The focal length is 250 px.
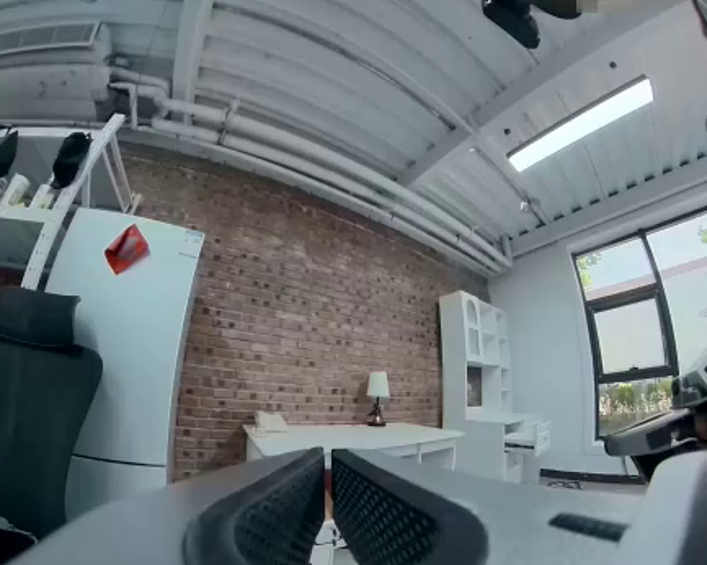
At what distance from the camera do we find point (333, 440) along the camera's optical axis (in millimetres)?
1013

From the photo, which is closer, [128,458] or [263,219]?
[128,458]

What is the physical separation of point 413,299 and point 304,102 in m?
1.84

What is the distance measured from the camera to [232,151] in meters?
1.50

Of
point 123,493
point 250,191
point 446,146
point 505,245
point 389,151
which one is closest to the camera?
point 123,493

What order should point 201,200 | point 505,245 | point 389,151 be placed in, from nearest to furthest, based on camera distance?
point 201,200, point 389,151, point 505,245

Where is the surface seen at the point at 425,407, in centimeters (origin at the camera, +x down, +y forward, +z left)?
(105.9, 194.3, -65.1)

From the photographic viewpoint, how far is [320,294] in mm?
1731

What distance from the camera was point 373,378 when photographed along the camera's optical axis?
5.260 feet

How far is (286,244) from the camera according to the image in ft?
5.63

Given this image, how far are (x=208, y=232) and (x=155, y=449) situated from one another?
4.224 ft

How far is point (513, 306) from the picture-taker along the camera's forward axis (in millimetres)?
2871

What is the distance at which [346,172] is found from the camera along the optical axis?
6.330 ft

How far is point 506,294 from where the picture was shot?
117.58 inches

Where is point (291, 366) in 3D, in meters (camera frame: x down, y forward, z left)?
(0.517, 1.428, 0.382)

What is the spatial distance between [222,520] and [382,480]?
0.05 m

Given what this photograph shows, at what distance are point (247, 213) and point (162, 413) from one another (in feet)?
4.61

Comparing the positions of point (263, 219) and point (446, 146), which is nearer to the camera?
point (263, 219)

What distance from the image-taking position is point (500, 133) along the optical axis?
5.944 ft

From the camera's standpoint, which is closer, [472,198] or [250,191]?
[250,191]

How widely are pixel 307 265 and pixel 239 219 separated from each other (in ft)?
1.87

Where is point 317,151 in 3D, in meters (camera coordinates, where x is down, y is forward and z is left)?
(-0.896, 1.612, 0.222)

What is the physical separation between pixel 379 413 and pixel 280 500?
1703 millimetres
